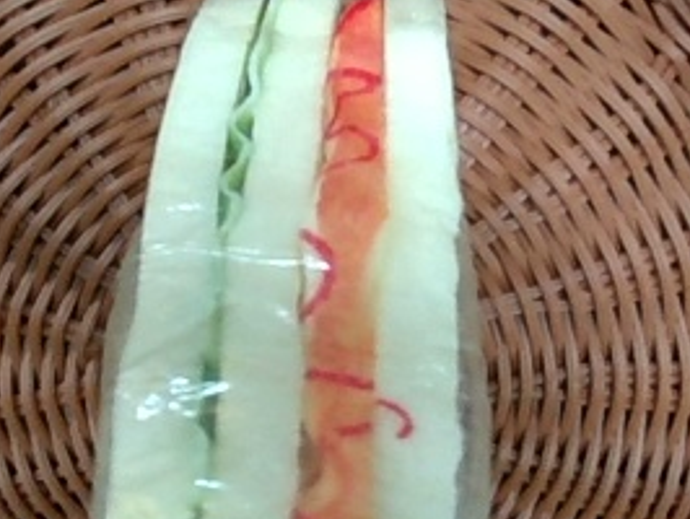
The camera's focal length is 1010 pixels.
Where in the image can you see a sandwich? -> 281,442
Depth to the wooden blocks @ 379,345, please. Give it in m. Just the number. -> not visible
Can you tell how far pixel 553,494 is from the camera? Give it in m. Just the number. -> 0.224
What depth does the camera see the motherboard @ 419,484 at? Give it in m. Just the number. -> can't see any motherboard
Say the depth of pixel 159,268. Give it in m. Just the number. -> 0.146
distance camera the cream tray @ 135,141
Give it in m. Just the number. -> not in view
